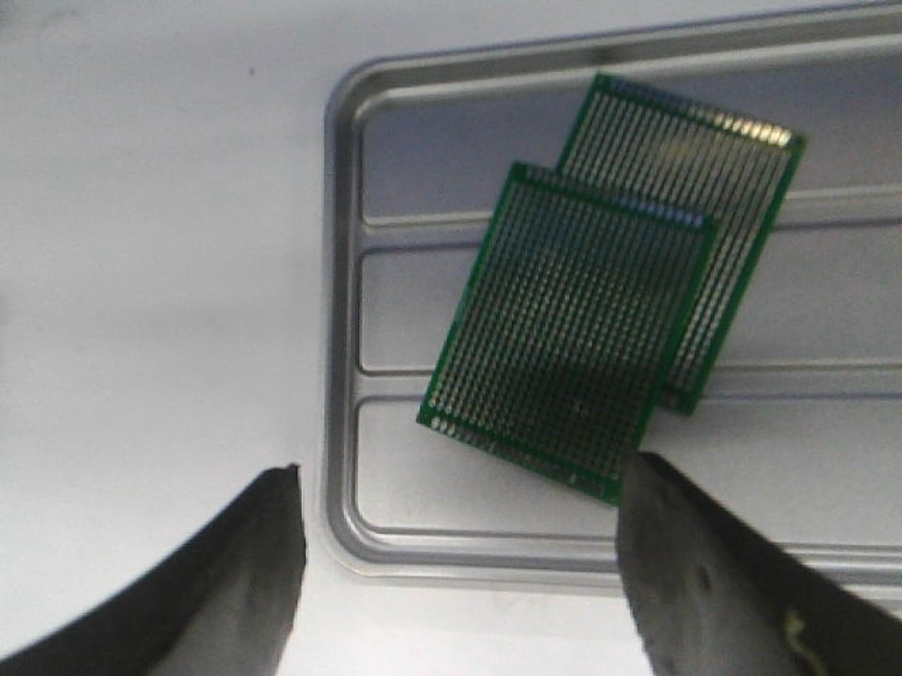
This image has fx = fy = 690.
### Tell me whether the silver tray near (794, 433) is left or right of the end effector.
Right

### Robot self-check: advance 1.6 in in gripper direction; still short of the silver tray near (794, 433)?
Yes

